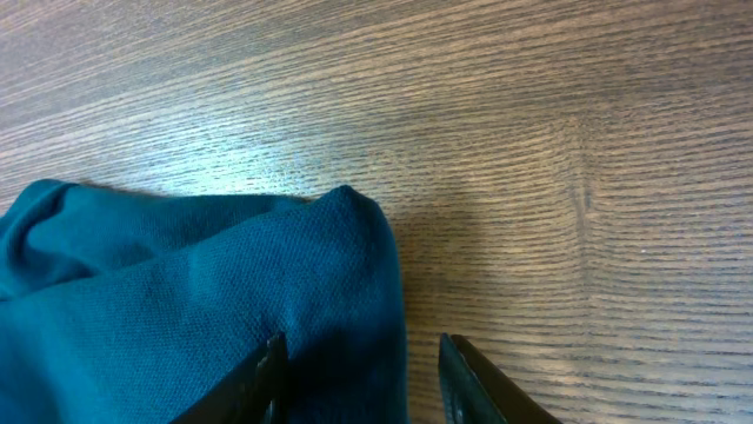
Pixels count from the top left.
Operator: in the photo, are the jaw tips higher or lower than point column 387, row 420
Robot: higher
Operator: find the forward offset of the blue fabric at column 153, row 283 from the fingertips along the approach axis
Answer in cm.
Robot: 3.1cm
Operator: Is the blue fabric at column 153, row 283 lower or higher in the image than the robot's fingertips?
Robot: higher
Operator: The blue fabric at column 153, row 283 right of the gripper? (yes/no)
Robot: no
